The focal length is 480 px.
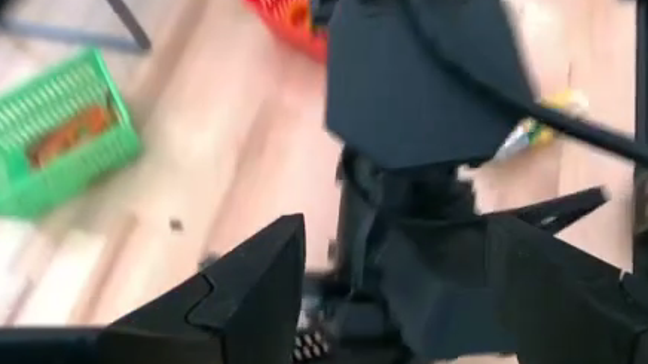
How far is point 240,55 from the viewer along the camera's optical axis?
19.97 inches

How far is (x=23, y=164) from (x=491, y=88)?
0.50 meters

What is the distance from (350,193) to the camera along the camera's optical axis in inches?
8.86

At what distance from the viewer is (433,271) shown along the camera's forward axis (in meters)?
0.16

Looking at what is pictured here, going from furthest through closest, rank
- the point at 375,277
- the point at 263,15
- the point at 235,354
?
the point at 263,15 > the point at 375,277 > the point at 235,354

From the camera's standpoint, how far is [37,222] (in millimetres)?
465

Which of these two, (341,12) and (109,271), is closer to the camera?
(341,12)

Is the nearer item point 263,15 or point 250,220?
point 250,220

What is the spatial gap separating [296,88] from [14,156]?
0.29 meters

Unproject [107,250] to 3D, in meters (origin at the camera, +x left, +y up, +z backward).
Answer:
(0.189, -0.059, -0.438)

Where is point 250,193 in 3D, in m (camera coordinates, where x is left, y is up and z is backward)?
(0.065, -0.010, -0.435)

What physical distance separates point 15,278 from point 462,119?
45.0cm

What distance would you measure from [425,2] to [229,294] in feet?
0.35

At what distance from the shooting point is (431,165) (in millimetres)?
137

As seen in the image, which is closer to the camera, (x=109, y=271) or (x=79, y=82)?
(x=109, y=271)

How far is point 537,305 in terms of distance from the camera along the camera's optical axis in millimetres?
81

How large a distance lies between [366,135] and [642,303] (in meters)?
0.09

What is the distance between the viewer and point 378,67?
0.14 meters

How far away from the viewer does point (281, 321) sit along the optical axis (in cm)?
8.8

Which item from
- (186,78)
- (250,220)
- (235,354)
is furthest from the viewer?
(186,78)

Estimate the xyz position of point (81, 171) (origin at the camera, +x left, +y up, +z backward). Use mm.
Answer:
(217, 10, -444)

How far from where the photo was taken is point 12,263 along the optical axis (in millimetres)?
451

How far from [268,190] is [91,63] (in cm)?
21.9
